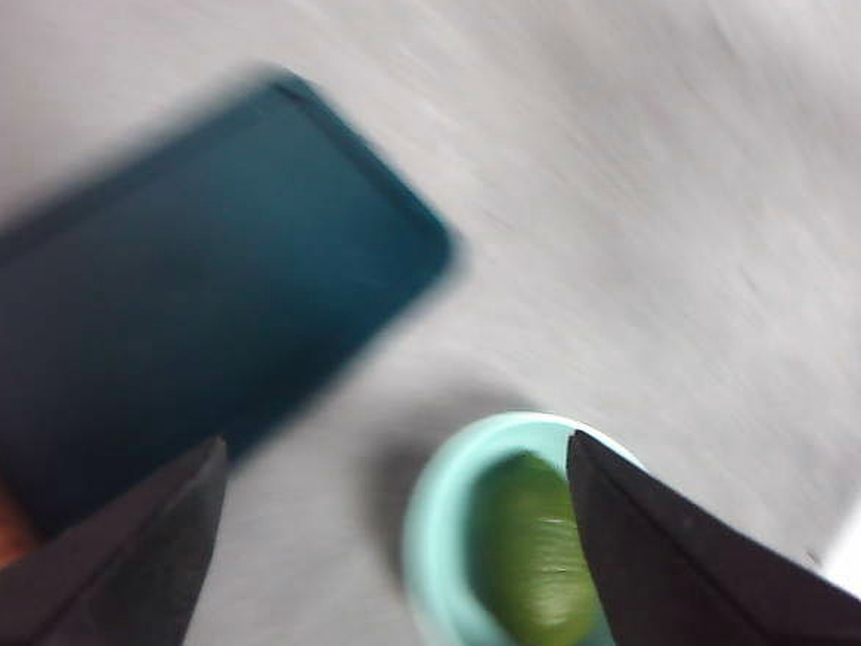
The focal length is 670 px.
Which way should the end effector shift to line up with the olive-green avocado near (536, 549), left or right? I'd say right.
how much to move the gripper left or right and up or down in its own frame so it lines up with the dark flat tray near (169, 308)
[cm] It's 11.3 cm left and 5.1 cm down.
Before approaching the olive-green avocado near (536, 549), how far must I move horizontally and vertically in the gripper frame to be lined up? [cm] It's 5.7 cm right and 12.9 cm down.
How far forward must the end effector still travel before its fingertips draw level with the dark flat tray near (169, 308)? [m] Something like 0.199 m.
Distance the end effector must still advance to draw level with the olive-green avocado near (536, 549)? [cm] 12.2 cm from the fingertips.
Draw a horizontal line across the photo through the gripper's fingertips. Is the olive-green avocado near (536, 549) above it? No.
